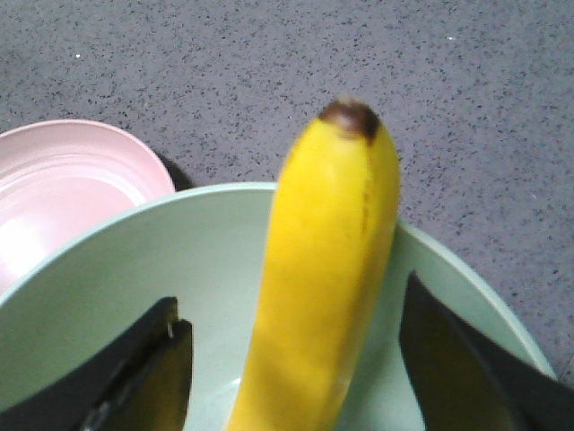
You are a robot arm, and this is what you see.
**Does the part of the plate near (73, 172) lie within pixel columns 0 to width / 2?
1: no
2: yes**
2

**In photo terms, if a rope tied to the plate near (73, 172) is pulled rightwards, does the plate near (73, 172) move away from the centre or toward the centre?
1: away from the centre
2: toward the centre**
2

